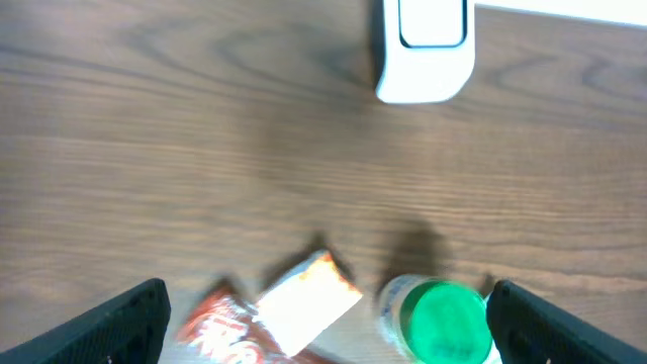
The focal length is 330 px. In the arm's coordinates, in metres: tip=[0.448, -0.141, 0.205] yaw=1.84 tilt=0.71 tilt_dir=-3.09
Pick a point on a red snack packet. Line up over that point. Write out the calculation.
Red snack packet: at (233, 339)
Spot straight below the gripper: (280, 271)
Error right in the picture ≈ -0.037 m
Error up in the picture ≈ -0.052 m
Picture right, in the arm's axes = (cos(yaw), sin(yaw)) = (cos(1.84), sin(1.84)) = (-0.266, 0.964)
Picture up, in the arm's axes = (-sin(yaw), cos(yaw)) = (-0.964, -0.266)
Move = error right * picture right + error up * picture up = -0.037 * (-0.266, 0.964) + (-0.052) * (-0.964, -0.266) = (0.060, -0.022) m
Goal = tip + move = (0.448, -0.141) + (0.060, -0.022) = (0.508, -0.163) m
Length of the move = sqrt(0.060^2 + (-0.022)^2) = 0.064 m
Lined up before moving (within 0.02 m)? 0.064 >= 0.02, so no
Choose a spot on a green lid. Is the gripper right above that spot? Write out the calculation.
Green lid: at (446, 332)
Spot straight below the gripper: (280, 271)
Error right in the picture ≈ 0.113 m
Error up in the picture ≈ -0.038 m
Picture right, in the arm's axes = (cos(yaw), sin(yaw)) = (cos(1.84), sin(1.84)) = (-0.266, 0.964)
Picture up, in the arm's axes = (-sin(yaw), cos(yaw)) = (-0.964, -0.266)
Move = error right * picture right + error up * picture up = 0.113 * (-0.266, 0.964) + (-0.038) * (-0.964, -0.266) = (0.007, 0.119) m
Goal = tip + move = (0.448, -0.141) + (0.007, 0.119) = (0.455, -0.022) m
Length of the move = sqrt(0.007^2 + 0.119^2) = 0.119 m
Lined up (within 0.02 m)? 0.119 >= 0.02, so no
